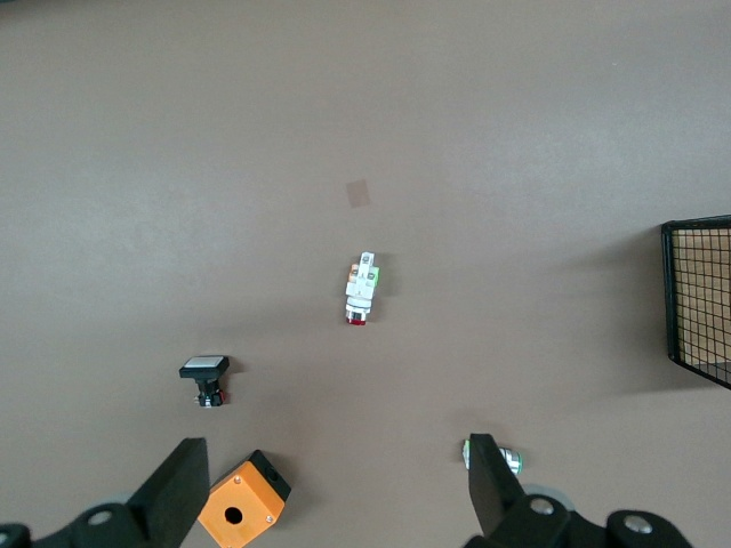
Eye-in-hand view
fingertips → the orange box near 240,508: 421 millimetres
